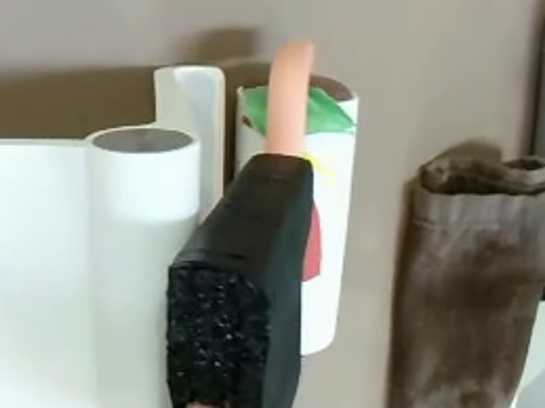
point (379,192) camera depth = 38.2 cm
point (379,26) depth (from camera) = 34.9 cm
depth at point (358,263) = 38.5 cm
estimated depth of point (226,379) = 14.4 cm
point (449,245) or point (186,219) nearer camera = Point (186,219)
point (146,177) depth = 15.9 cm
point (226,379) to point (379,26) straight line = 24.3 cm
